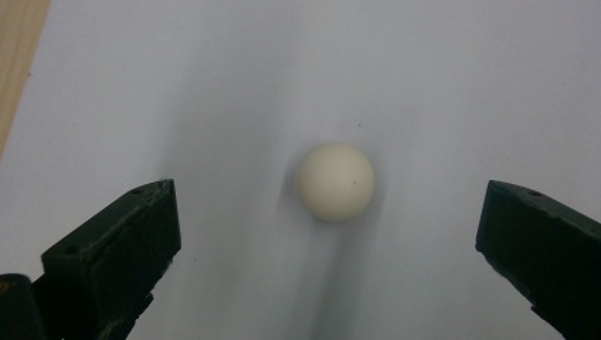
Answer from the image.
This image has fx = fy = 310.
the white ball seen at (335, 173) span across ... 1.5 in
